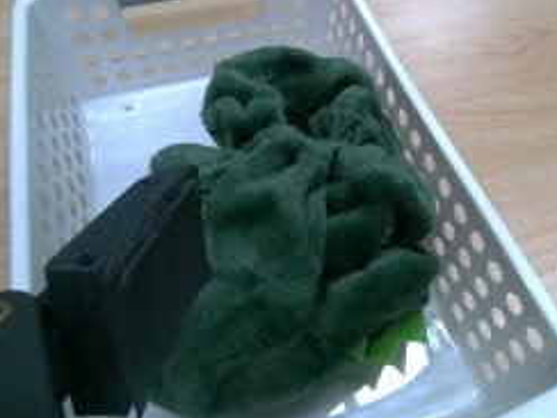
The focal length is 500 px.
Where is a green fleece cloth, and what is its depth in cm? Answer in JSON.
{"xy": [316, 202], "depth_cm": 17.6}
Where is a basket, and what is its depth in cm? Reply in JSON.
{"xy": [108, 83], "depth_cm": 29.6}
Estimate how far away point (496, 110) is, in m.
0.331
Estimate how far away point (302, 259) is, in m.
0.162
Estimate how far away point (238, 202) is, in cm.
17.0
